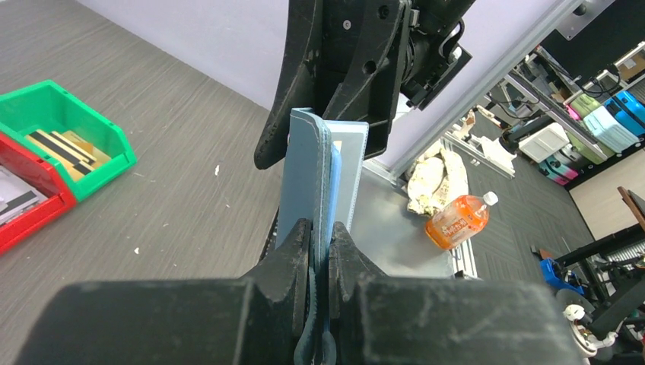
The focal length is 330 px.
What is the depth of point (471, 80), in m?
0.787
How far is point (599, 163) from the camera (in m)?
4.151
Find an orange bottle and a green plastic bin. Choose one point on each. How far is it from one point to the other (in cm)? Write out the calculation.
Orange bottle: at (460, 220), depth ≈ 83.8 cm
Green plastic bin: at (39, 106), depth ≈ 53.5 cm
Gap across the image ≈ 84.8 cm
Depth gap = 83.8 - 53.5 = 30.3 cm
Distance = sqrt(gap across the image^2 + depth gap^2) = sqrt(84.8^2 + 30.3^2) = 90.1 cm
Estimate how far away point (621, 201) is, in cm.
388.4
